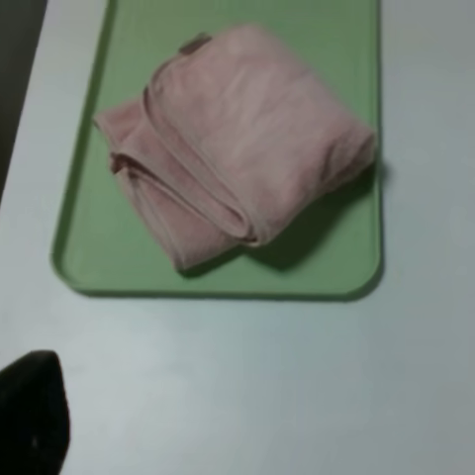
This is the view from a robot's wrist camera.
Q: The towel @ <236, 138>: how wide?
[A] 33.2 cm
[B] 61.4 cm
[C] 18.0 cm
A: C
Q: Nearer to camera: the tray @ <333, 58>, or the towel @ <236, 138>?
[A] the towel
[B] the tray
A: A
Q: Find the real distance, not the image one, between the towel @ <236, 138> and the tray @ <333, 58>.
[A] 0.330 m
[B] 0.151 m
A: B
